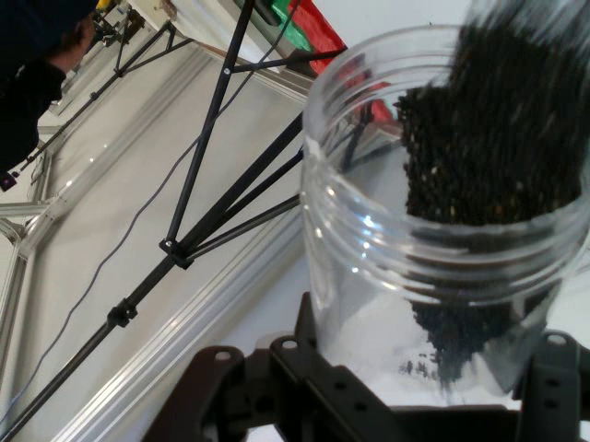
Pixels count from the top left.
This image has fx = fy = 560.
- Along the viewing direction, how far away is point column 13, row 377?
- 75.3 inches
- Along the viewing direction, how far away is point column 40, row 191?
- 135.8 inches
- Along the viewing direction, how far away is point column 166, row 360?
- 45.6 inches
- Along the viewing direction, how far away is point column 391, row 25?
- 22.7 inches
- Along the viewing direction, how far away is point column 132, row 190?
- 95.2 inches
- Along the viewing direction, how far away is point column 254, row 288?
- 46.0 inches
